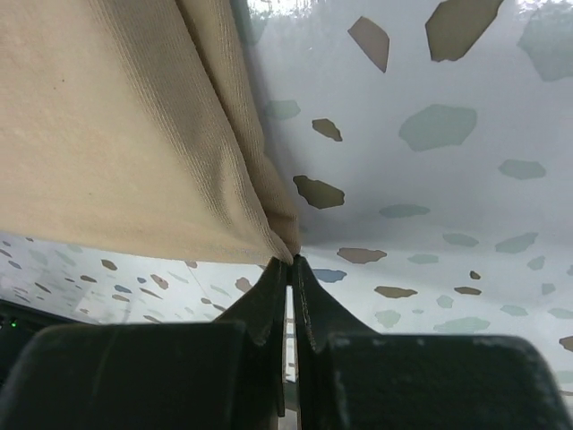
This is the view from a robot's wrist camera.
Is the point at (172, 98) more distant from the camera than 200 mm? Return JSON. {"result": false}
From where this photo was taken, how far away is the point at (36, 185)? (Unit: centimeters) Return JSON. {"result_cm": 16.7}
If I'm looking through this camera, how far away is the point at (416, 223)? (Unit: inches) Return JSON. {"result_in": 4.9}
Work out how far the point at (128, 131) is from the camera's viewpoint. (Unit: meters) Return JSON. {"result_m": 0.113}
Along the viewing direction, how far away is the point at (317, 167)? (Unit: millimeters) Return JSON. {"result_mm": 118}
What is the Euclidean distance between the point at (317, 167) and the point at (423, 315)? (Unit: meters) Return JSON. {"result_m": 0.104}
